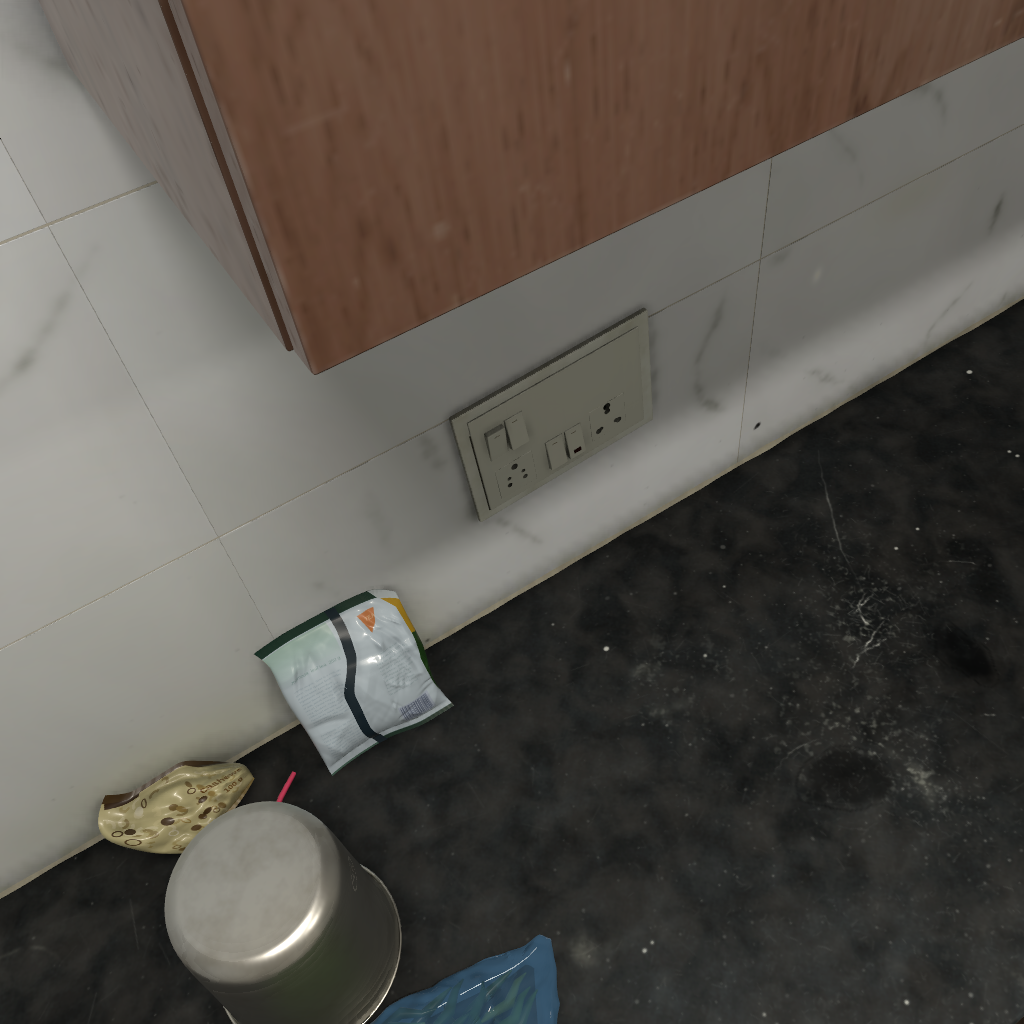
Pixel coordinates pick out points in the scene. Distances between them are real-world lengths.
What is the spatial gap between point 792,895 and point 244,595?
1.897 ft

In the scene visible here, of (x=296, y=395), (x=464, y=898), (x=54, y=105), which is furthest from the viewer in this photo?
(x=464, y=898)

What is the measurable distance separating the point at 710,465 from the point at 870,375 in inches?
10.71

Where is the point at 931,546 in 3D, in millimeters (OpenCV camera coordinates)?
(490, 40, 1120)

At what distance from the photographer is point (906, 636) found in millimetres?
1048

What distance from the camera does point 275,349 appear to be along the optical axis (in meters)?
0.734

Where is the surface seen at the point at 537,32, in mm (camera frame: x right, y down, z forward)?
(8, -154, 307)

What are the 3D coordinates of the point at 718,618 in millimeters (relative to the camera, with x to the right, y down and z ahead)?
(234, 121, 1087)

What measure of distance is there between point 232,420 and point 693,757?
56.8cm

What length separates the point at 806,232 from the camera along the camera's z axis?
100.4cm

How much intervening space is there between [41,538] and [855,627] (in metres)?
0.816

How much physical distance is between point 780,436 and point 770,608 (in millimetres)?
266

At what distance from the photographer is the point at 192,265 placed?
65.4 cm

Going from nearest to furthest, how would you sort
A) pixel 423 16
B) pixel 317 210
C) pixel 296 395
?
pixel 423 16
pixel 317 210
pixel 296 395

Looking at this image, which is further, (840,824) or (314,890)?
(840,824)

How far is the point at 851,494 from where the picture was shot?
3.875 feet

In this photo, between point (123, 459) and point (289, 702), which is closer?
point (123, 459)

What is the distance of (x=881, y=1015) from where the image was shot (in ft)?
2.687

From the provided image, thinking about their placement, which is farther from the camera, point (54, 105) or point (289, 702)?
point (289, 702)

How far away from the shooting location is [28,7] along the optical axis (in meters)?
0.511

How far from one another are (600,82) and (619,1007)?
779 mm

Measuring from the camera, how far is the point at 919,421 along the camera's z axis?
124.6cm

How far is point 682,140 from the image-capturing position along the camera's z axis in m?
0.371
